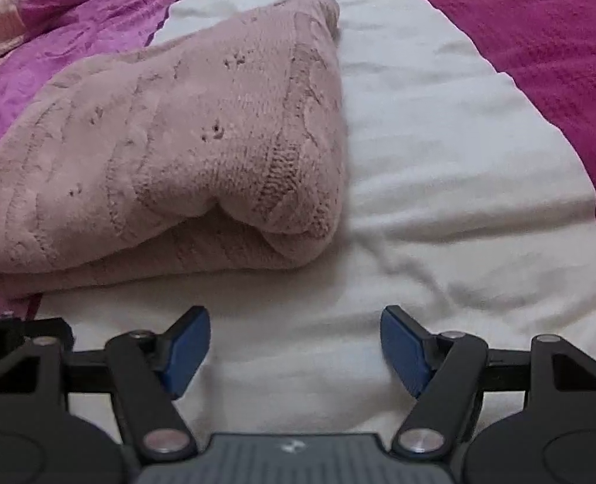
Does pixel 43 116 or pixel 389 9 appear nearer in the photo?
pixel 43 116

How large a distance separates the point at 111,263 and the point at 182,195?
67mm

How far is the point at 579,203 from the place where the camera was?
0.16 meters

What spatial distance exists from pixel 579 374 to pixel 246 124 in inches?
5.10

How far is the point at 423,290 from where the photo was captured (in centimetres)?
16.6

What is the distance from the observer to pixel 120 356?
8.4 centimetres

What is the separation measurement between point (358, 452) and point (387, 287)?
119mm

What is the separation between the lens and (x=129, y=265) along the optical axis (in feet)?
0.62

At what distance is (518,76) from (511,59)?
0.03 metres

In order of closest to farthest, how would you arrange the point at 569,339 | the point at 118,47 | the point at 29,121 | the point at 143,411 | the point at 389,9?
the point at 143,411 → the point at 569,339 → the point at 29,121 → the point at 389,9 → the point at 118,47

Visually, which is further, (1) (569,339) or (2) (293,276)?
(2) (293,276)

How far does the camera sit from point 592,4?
24.4 centimetres

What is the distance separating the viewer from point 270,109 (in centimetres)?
15.8

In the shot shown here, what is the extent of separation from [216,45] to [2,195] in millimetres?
138

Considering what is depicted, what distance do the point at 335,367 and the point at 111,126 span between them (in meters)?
0.15

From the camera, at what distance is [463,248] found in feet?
0.55

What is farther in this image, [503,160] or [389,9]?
[389,9]

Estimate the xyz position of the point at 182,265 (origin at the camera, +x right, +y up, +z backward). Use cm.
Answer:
(-5.0, -1.1, -18.6)

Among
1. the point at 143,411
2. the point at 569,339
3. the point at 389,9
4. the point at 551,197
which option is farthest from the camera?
the point at 389,9

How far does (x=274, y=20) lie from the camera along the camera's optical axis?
0.20 m

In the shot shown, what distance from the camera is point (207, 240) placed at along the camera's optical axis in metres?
0.18

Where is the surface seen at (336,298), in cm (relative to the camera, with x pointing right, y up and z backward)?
(1.5, -2.3, -17.3)

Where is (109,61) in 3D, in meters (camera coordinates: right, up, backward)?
(-0.148, 0.139, -0.296)
